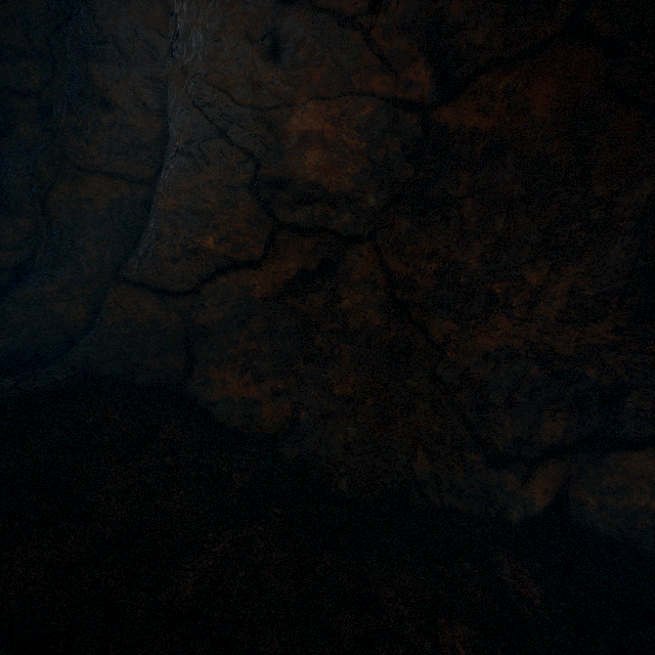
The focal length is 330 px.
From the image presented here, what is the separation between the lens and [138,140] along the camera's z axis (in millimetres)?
4223

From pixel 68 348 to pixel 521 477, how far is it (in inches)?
212

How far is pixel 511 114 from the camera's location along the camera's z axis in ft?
10.0

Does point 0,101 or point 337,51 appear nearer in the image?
point 337,51

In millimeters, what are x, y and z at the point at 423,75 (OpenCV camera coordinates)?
(980, -2585, 3355)

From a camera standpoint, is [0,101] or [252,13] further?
[0,101]

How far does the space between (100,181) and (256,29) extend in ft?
8.63

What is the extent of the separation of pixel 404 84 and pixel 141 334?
3.95 m

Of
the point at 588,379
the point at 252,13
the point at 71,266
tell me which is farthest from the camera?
the point at 71,266

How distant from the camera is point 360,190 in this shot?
388 centimetres

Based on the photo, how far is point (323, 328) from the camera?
3896 millimetres

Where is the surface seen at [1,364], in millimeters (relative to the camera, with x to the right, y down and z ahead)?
(-3437, 394, 3453)

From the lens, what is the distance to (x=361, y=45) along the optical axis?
3.32m

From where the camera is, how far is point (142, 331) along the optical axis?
3.78m

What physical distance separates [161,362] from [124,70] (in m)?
3.60

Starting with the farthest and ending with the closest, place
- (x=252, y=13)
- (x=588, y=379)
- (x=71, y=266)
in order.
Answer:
(x=71, y=266) > (x=588, y=379) > (x=252, y=13)

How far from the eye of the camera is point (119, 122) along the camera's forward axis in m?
4.14

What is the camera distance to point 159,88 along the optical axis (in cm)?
403

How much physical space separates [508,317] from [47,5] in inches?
263

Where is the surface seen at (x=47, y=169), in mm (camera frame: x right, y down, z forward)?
(-3589, -2027, 4199)

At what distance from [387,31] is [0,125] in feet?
17.3

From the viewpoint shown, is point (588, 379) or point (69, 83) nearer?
point (588, 379)

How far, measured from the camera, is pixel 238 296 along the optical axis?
4016 mm
